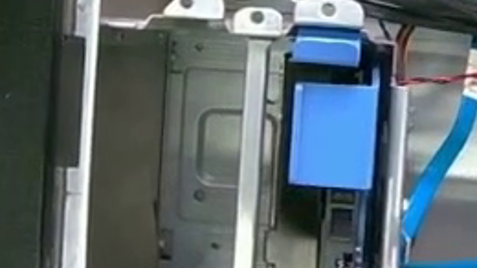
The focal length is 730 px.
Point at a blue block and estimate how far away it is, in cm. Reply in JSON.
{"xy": [336, 116], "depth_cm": 18.6}
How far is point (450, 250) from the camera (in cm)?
34.5
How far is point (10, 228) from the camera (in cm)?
17.2
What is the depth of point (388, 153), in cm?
19.7
